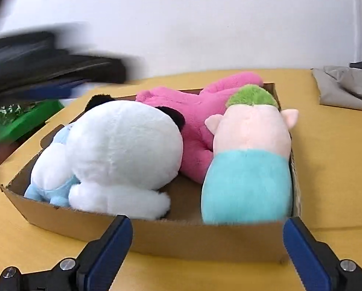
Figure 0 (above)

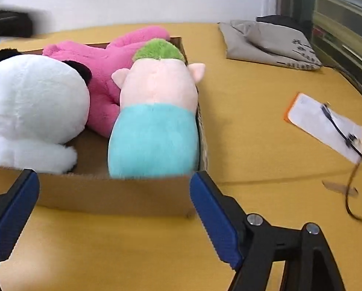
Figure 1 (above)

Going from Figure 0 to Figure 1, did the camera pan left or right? Right
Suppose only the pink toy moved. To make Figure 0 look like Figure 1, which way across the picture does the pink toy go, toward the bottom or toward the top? Toward the top
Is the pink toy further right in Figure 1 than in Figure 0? No
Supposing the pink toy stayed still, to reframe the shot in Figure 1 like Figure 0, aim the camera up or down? Up
